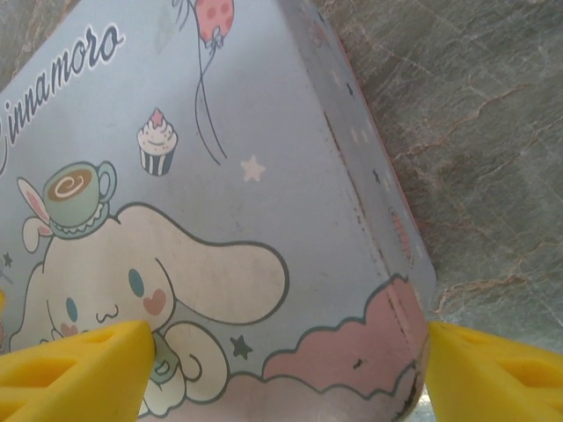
Tell me the distance from the viewpoint to pixel (519, 25).
(A) 0.112m
(B) 0.201m

A

Tell me the distance from the viewpoint to pixel (297, 353).
(A) 0.017m
(B) 0.008m
(C) 0.073m
(D) 0.035m

C

Tell me the distance from the viewpoint to pixel (400, 109).
(A) 0.062m
(B) 0.131m
(C) 0.587m
(D) 0.278m

B

